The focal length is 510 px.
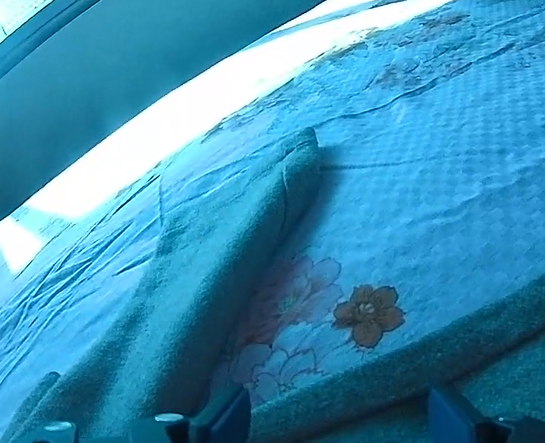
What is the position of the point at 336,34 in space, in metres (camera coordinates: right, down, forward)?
(0.089, -0.284, 0.730)

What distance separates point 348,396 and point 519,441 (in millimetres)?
94

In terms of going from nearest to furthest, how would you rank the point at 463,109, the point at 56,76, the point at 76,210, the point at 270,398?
the point at 270,398, the point at 463,109, the point at 76,210, the point at 56,76

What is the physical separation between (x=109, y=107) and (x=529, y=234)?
5.325ft

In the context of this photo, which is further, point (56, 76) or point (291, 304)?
point (56, 76)

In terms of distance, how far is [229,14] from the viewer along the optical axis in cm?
160.9

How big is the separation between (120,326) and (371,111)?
248mm

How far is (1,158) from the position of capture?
63.32 inches

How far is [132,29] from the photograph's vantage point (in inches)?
61.93

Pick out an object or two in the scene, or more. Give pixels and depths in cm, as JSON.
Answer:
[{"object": "orange printed flower", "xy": [369, 314], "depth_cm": 20.1}]

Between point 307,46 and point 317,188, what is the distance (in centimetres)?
50.0

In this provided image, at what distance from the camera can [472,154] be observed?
259 millimetres

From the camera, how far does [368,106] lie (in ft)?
1.33

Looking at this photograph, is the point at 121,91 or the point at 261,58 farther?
the point at 121,91

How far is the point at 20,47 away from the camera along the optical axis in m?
1.55

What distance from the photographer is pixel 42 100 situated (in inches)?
62.41

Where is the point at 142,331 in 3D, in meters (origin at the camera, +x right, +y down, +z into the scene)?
(-0.075, 0.060, 0.278)

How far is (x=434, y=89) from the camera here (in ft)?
1.23
